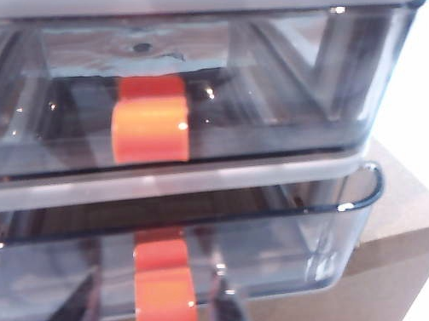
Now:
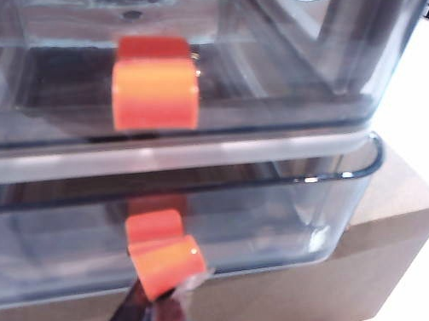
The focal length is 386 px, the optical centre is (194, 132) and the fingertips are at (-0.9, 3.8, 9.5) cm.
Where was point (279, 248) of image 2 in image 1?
[286, 275]
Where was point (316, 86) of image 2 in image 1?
[311, 113]
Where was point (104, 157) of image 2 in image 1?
[111, 184]
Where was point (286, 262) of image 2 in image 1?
[293, 290]
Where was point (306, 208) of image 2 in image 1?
[312, 235]
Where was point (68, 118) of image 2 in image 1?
[80, 149]
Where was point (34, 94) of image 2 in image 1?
[56, 121]
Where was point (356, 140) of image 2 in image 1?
[351, 165]
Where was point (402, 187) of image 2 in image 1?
[413, 204]
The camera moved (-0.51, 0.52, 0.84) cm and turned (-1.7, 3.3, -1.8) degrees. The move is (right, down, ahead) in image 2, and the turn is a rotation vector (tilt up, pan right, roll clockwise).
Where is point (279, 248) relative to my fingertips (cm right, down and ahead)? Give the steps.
Same point in image 1: (286, 275)
Lens distortion: small
With the camera's turn undone = (286, 275) rotated by (1.7, -3.3, 1.8) degrees = (258, 263)
Shift in x = 258 - 279 = -21 px
Pixels from centre = 258 - 194 = 64 px
Depth = (focal length * move right - pixels from centre * move ahead) / shift = (386 * (-0.51) - 64 * 0.84) / (-21) = (-196.86 - 53.76) / (-21) = -250.62 / (-21) = 11.9 cm
Right of the camera = (x - centre x) * depth / focal length = (279 - 194) * 11.9 / 386 = 2.6 cm
Down from the camera = (y - centre y) * depth / focal length = (248 - 132) * 11.9 / 386 = 3.6 cm
Offset = (right, down, depth) - fingertips = (2.6, 3.6, 11.9) - (-0.9, 3.8, 9.5) = (3.5, -0.2, 2.4) cm
If I closed now, would that point be between the fingertips? no
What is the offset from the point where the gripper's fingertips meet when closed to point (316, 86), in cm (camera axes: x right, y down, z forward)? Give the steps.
Same point in image 1: (311, 113)
Lens distortion: small
With the camera's turn undone = (311, 113) rotated by (1.7, -3.3, 1.8) degrees = (288, 105)
Shift in x = 288 - 316 = -28 px
Pixels from centre = 288 - 194 = 94 px
Depth = (focal length * move right - pixels from centre * move ahead) / shift = (386 * (-0.51) - 94 * 0.84) / (-28) = (-196.86 - 78.96) / (-28) = -275.82 / (-28) = 9.9 cm
Right of the camera = (x - centre x) * depth / focal length = (316 - 194) * 9.9 / 386 = 3.1 cm
Down from the camera = (y - centre y) * depth / focal length = (86 - 132) * 9.9 / 386 = -1.2 cm
Offset = (right, down, depth) - fingertips = (3.1, -1.2, 9.9) - (-0.9, 3.8, 9.5) = (4.0, -5.0, 0.4) cm
If I closed now, would that point be between the fingertips? no
